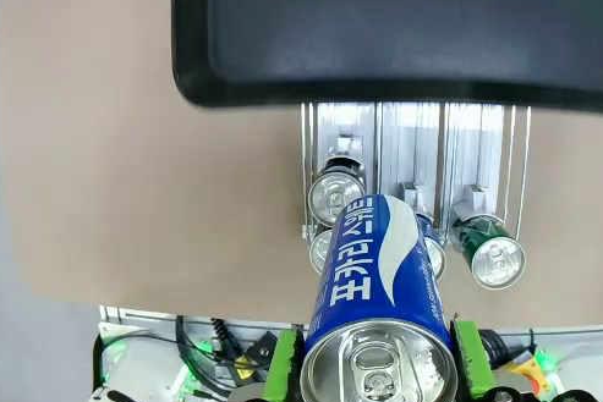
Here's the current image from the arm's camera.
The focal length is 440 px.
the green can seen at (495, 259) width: 4.9 cm
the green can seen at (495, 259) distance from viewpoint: 39.0 cm
